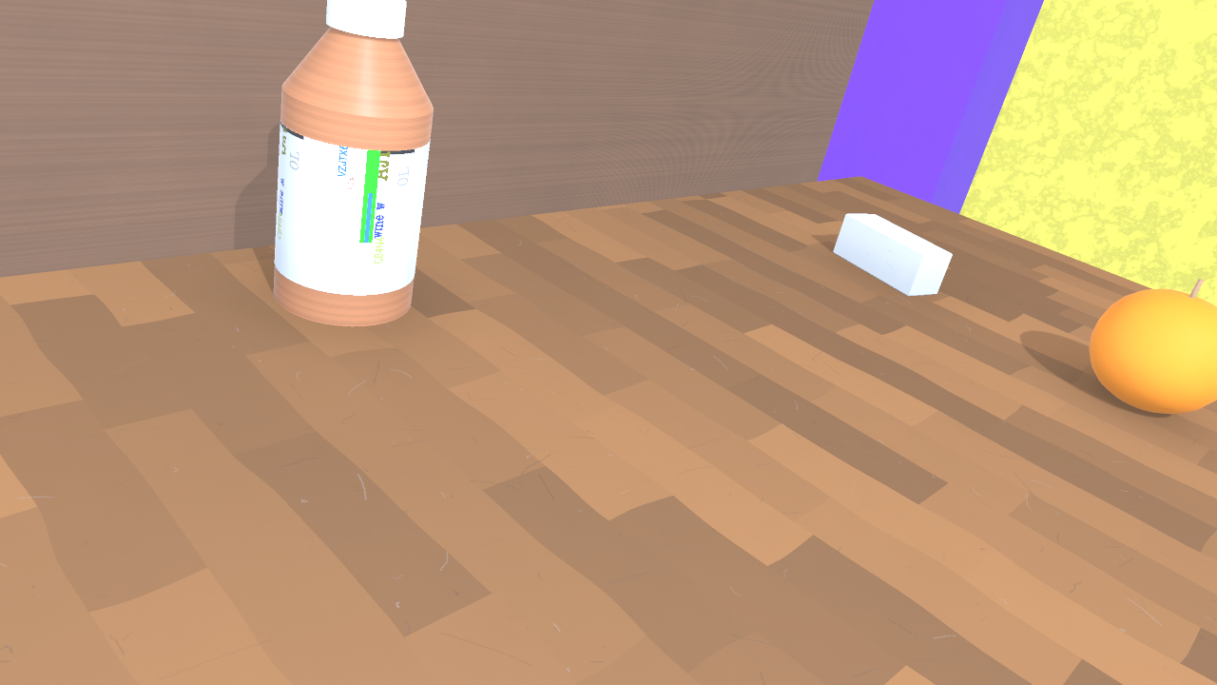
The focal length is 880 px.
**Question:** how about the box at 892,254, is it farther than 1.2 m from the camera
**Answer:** no

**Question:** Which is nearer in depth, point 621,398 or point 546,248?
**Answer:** point 621,398

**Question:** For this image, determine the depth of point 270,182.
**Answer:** 0.48 m

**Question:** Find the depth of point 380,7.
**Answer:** 0.34 m

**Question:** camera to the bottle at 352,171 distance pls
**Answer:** 0.35 m

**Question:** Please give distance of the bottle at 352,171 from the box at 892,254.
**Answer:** 0.36 m

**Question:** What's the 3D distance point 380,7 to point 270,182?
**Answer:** 0.17 m

